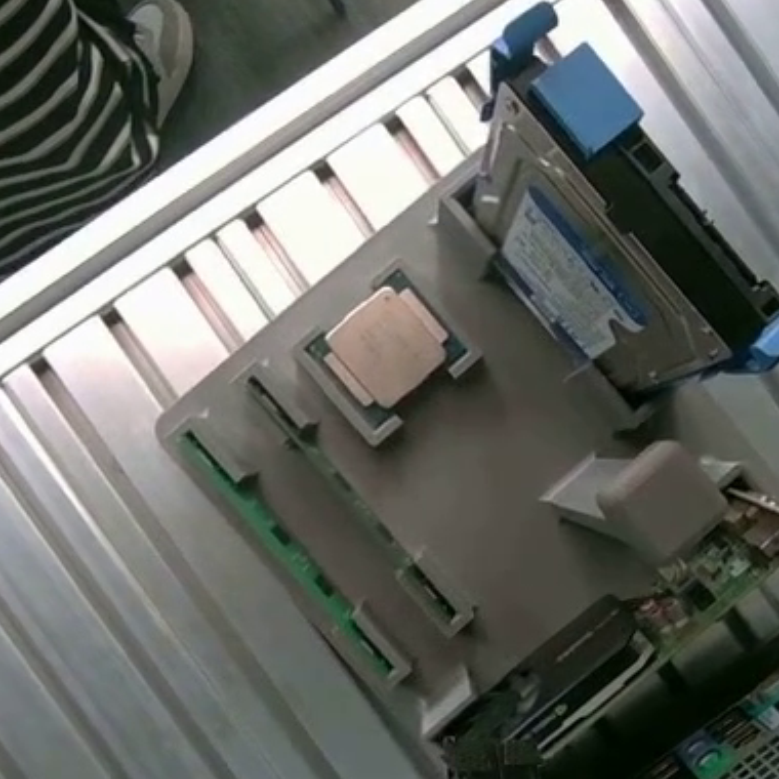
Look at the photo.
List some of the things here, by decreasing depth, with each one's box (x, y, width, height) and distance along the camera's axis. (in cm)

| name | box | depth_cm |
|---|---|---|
| green expansion card | [182, 433, 214, 246] | 35.1 |
| green expansion card | [545, 527, 234, 229] | 30.7 |

